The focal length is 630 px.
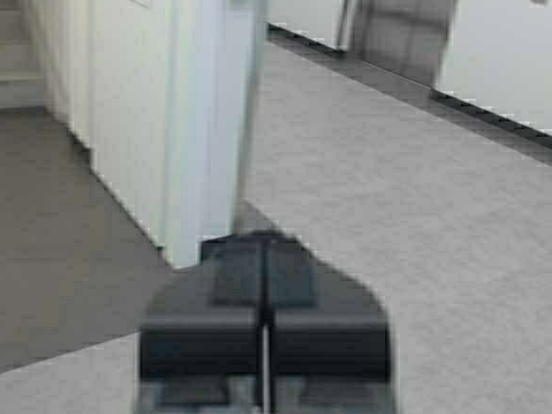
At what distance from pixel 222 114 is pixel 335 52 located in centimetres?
388.4

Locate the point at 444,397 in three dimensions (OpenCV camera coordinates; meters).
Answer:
(0.496, 0.561, 1.835)

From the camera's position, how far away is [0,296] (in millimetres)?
2007

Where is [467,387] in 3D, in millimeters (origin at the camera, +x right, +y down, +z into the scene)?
(578, 548, 1886)

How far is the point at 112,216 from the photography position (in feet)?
8.440

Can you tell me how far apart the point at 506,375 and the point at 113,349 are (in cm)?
121.8

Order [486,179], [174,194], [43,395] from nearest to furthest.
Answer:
1. [43,395]
2. [174,194]
3. [486,179]

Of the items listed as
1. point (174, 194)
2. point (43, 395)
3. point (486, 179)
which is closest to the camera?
point (43, 395)

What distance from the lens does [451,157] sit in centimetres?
374.1

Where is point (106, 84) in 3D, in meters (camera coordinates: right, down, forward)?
(-0.702, -0.506, 2.609)

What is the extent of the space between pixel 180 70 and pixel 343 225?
3.507 ft

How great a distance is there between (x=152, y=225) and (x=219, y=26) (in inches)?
32.28

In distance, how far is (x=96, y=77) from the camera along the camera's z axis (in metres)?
2.717

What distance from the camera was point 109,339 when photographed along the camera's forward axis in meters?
1.889

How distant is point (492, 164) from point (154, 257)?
7.426 ft

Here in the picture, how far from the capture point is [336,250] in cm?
254.3

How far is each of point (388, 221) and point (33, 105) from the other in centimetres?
216.0

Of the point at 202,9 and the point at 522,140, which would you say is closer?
the point at 202,9

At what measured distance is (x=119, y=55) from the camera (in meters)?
2.451

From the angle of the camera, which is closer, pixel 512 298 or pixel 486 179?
pixel 512 298

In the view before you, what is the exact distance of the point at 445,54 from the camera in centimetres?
477.0

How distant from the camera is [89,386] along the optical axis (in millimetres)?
1702

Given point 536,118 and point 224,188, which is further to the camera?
point 536,118
